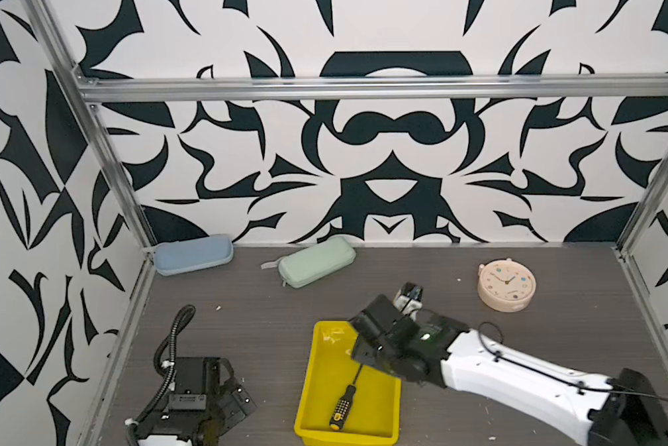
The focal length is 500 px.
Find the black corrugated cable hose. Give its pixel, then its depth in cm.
(132, 433), 59.4 cm
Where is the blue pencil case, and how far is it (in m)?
(175, 258), 1.188 m
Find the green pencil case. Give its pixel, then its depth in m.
(302, 268), 1.167 m
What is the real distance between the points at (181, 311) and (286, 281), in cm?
45.3
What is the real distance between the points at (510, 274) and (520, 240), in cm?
17.3
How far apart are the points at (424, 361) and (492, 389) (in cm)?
8.9
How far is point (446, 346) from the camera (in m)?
0.603
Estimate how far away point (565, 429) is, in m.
0.524
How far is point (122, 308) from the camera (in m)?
1.174
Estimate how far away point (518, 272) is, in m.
1.150
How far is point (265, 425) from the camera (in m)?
0.970
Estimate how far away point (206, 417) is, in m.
0.636
